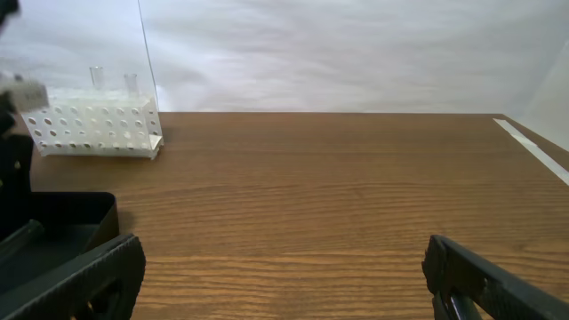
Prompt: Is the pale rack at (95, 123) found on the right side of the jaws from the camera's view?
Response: no

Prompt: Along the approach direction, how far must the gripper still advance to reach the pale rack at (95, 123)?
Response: 30.1 cm

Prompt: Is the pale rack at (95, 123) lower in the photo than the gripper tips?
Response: no

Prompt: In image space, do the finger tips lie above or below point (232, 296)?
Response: above

